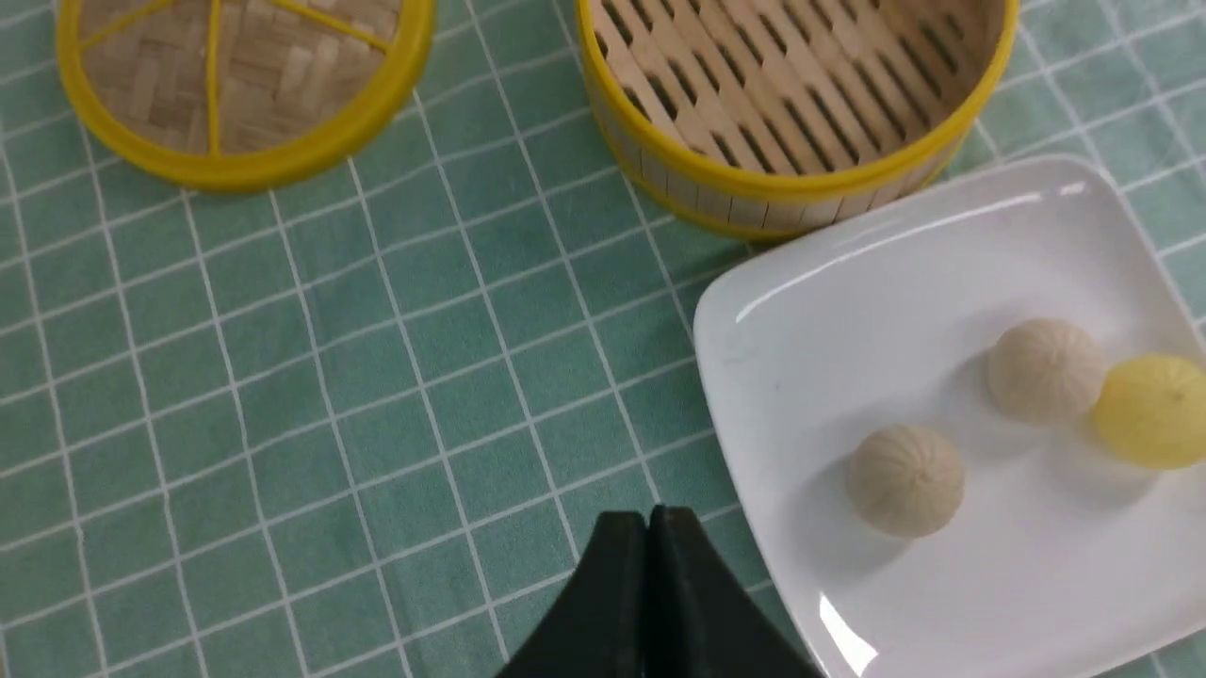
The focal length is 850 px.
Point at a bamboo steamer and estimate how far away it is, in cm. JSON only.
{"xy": [785, 106], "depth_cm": 45.3}
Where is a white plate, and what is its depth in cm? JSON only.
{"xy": [848, 328], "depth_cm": 44.2}
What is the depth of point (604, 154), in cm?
48.5
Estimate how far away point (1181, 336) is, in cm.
44.3
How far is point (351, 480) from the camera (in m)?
0.447
